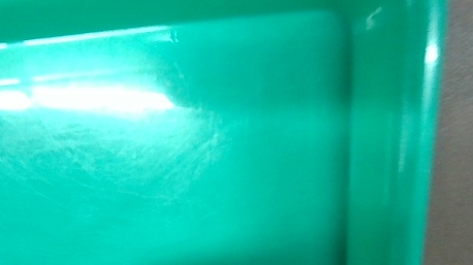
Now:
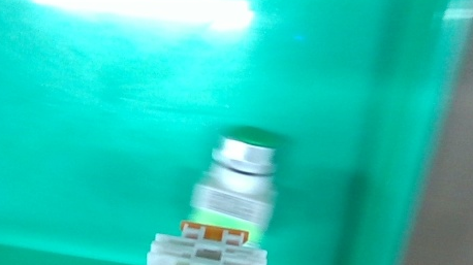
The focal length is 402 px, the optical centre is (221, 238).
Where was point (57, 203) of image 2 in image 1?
out of view
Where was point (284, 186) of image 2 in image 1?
out of view
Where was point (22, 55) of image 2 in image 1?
out of view
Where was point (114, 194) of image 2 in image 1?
out of view
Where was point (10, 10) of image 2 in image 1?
out of view
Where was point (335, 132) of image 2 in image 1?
out of view
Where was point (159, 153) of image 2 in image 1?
out of view
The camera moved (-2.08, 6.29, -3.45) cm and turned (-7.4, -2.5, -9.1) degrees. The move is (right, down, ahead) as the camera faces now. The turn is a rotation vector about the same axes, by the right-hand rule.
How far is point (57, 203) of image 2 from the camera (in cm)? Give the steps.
Same point in image 1: out of view, so can't triangulate
Depth ≈ 26.5 cm
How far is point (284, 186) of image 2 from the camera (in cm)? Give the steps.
Same point in image 1: out of view, so can't triangulate
Depth ≈ 22.9 cm
